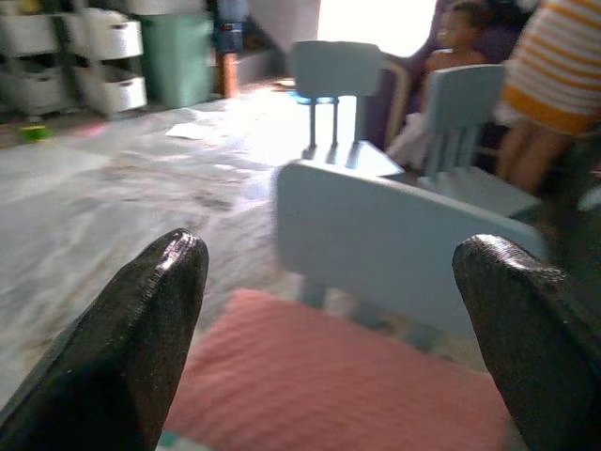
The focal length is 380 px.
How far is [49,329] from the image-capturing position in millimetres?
1031

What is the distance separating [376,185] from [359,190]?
0.024 m

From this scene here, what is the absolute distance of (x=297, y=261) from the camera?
610 mm

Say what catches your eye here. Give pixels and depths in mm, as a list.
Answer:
- pillow (318, 385): 465 mm

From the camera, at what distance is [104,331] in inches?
2.40

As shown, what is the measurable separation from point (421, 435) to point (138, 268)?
1.487 feet

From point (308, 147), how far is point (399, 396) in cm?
107.9

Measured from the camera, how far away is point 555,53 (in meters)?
1.232

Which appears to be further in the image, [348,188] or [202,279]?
[348,188]

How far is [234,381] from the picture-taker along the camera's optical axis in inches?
18.68

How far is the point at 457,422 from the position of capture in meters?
0.448

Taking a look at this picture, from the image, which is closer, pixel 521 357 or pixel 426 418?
pixel 521 357

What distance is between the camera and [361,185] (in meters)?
0.516

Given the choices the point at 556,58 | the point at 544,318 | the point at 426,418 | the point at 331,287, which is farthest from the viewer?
the point at 556,58

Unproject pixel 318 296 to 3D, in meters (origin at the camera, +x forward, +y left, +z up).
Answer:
(0.624, -0.027, -0.122)

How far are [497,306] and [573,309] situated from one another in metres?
0.018

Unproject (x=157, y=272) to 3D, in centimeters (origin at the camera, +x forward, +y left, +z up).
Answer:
(7.5, 2.8, -1.0)

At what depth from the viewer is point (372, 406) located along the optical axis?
44.9cm
